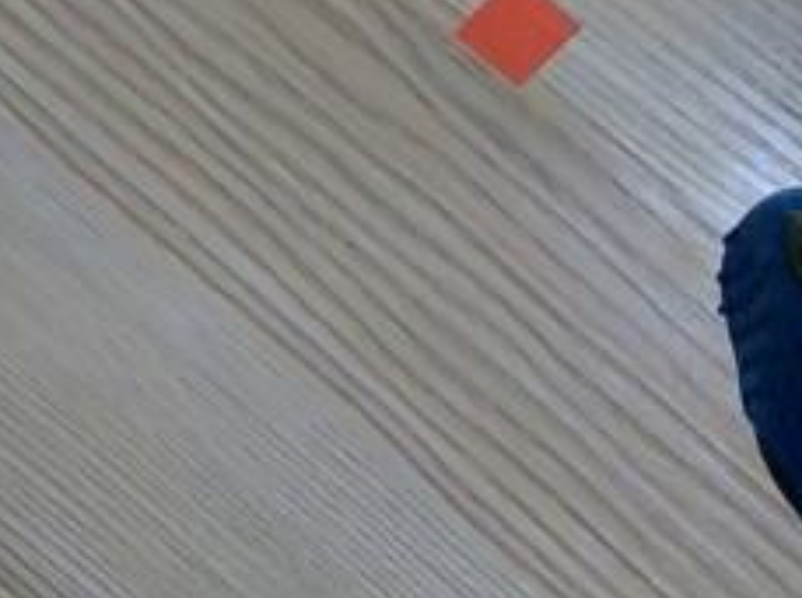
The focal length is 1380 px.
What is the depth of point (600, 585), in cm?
28.4
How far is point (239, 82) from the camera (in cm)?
30.4
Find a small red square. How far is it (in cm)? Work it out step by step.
Pixel: (523, 26)
Edges: (489, 2), (548, 61)
Size in pixels = sqrt((548 - 489)^2 + (61 - 2)^2) = 83 px
Actual size ≈ 1.9 cm
Distance = focal length * actual size / size in pixels = 1380 * 1.9 / 83 = 31.6 cm
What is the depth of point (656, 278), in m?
0.298
